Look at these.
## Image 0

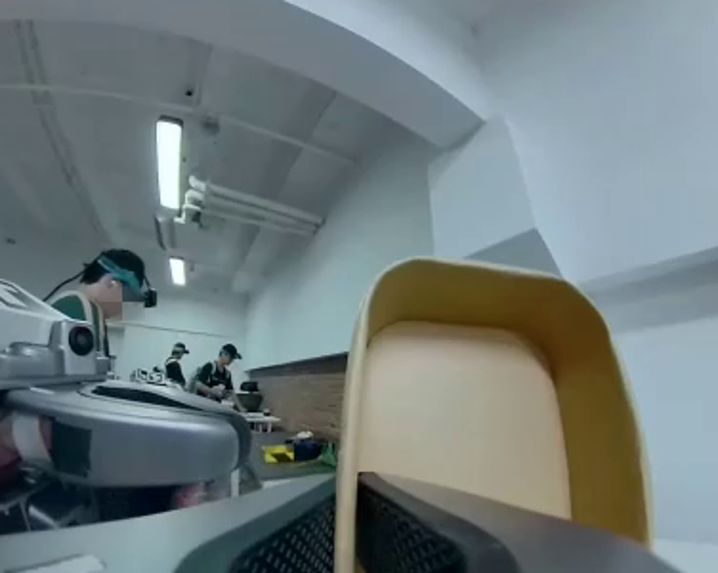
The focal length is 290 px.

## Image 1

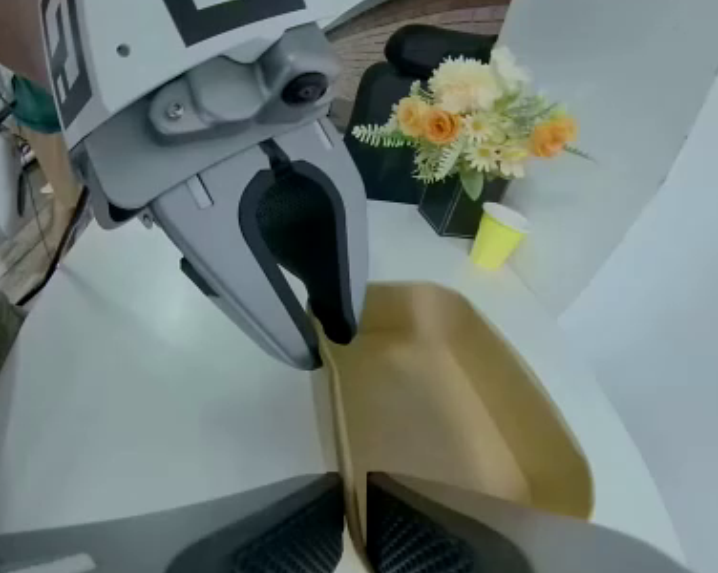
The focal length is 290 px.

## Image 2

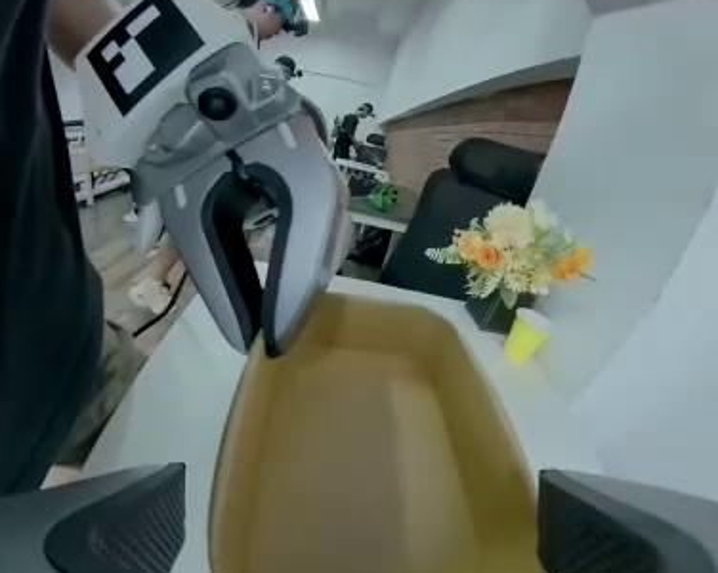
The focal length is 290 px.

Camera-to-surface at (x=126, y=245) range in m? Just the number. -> 2.19
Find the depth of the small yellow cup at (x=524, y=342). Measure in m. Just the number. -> 0.45
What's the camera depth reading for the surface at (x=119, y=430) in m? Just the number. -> 0.20
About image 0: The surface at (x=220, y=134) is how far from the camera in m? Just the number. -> 2.37
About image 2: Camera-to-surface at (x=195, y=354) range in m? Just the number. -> 0.32
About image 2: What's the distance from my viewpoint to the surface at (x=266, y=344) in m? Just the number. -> 0.13
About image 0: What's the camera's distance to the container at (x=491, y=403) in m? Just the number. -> 0.15
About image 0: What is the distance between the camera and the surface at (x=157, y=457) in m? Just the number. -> 0.08
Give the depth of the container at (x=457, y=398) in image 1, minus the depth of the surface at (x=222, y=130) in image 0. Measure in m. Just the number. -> -2.17
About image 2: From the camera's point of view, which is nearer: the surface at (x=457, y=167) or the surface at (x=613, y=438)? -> surface at (x=613, y=438)
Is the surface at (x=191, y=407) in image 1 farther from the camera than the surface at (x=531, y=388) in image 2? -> no
